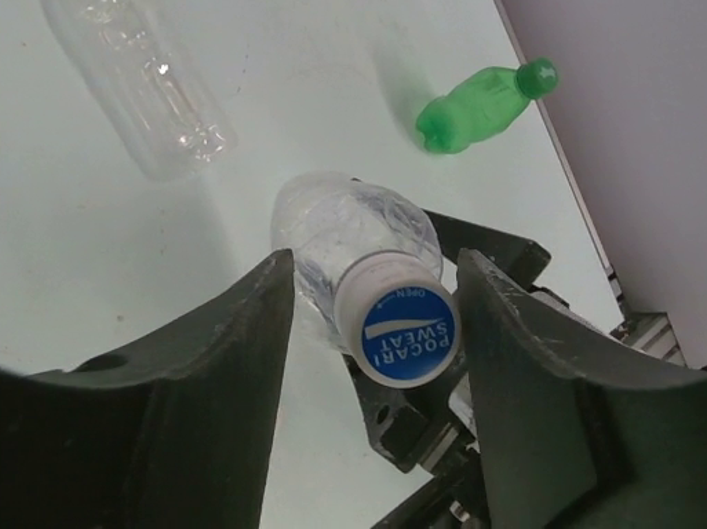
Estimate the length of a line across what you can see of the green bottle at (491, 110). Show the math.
True size ≈ 5.7 cm
Edge pixels: (471, 78), (503, 129)
Apparent size = √((503 - 471)² + (129 - 78)²) = 60 px
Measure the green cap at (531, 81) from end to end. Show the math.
True size ≈ 3.3 cm
Edge pixels: (518, 88), (555, 70)
Apparent size = √((555 - 518)² + (88 - 70)²) = 41 px
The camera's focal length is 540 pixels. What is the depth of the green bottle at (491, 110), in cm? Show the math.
Distance from the camera = focal length × true size / apparent size = 540 × 5.7 / 60 = 51.3 cm
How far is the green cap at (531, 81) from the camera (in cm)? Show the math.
Distance from the camera = focal length × true size / apparent size = 540 × 3.3 / 41 = 43.5 cm
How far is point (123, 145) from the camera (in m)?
0.421
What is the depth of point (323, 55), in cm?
53.2
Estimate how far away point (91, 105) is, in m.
0.415
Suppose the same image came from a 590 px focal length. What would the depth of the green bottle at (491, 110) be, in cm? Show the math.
Distance from the camera = focal length × true size / apparent size = 590 × 5.7 / 60 = 56.0 cm
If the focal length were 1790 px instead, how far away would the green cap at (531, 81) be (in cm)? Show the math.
Distance from the camera = focal length × true size / apparent size = 1790 × 3.3 / 41 = 144.1 cm
